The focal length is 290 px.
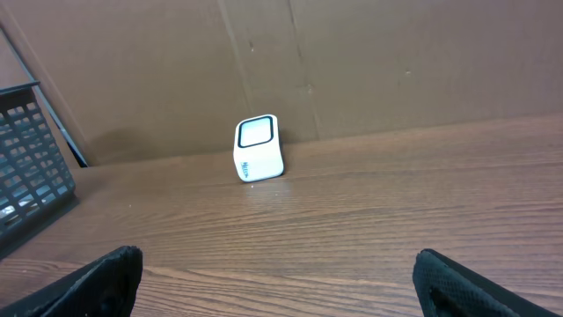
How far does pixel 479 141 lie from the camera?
0.475m

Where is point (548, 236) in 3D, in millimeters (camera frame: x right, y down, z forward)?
(272, 80, 286)

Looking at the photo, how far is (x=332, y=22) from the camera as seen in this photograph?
0.534 m

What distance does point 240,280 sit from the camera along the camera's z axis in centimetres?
33.9

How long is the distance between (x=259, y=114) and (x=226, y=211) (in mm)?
276

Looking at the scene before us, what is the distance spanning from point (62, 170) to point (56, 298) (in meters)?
0.721

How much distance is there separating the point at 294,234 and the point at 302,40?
38.3cm

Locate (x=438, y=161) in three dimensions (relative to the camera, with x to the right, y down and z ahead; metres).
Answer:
(0.255, 0.007, 0.454)

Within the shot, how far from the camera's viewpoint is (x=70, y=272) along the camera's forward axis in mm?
440

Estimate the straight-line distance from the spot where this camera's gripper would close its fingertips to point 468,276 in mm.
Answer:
54

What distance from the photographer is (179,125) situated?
76.6cm

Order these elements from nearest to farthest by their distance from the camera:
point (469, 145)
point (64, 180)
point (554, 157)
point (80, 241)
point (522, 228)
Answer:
point (522, 228)
point (554, 157)
point (469, 145)
point (80, 241)
point (64, 180)

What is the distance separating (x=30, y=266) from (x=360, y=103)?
674 mm

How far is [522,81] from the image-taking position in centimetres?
48.9

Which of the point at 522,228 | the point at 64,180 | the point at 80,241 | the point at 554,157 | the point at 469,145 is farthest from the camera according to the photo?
the point at 64,180

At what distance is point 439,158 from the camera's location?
1.520ft

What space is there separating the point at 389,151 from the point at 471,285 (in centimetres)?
48.8

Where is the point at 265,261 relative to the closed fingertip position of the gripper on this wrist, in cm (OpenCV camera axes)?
(-1.7, 9.5, 26.2)

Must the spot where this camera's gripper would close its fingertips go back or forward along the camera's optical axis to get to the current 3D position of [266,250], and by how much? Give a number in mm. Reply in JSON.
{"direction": "forward", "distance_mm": 278}

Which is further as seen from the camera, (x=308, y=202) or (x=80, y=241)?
(x=80, y=241)

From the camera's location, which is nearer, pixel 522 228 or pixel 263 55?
pixel 522 228

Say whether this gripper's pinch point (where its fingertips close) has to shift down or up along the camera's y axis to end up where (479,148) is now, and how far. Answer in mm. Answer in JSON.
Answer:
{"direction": "up", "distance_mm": 49}

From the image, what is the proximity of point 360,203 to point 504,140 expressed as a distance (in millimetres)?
271

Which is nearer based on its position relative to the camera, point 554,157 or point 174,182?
point 554,157

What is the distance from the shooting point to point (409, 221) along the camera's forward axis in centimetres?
35.4

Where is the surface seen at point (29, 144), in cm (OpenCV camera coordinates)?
(-50.5, -2.5, 57.2)

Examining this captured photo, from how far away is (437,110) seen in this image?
0.552 meters
